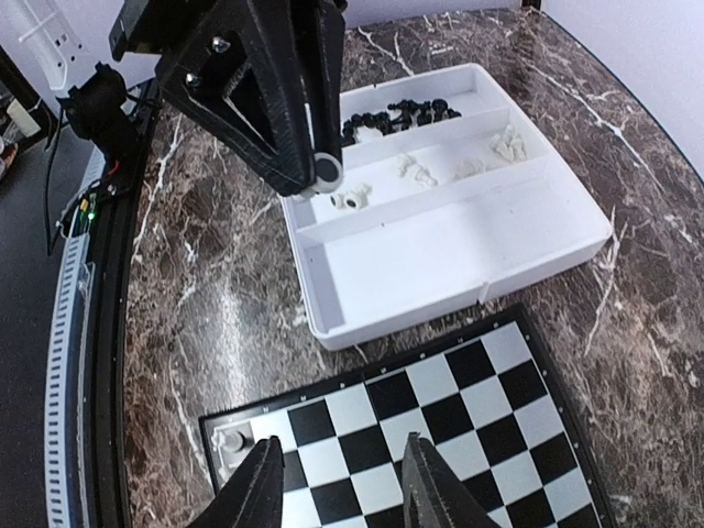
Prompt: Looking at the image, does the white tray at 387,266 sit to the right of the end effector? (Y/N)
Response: Y

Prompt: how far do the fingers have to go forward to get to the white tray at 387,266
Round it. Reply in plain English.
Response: Counting only the direction the gripper points, the white tray at 387,266 is ahead of the jaw tips by 0.24 meters.

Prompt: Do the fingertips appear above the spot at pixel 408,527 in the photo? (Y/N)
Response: Y.

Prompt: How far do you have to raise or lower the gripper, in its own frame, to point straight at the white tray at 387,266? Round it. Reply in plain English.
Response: For the arm to point straight at the white tray at 387,266, its up/down shift in the tool frame is 0.06 meters down.

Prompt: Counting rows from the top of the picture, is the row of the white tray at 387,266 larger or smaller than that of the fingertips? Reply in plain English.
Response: The row number is smaller for the white tray at 387,266.

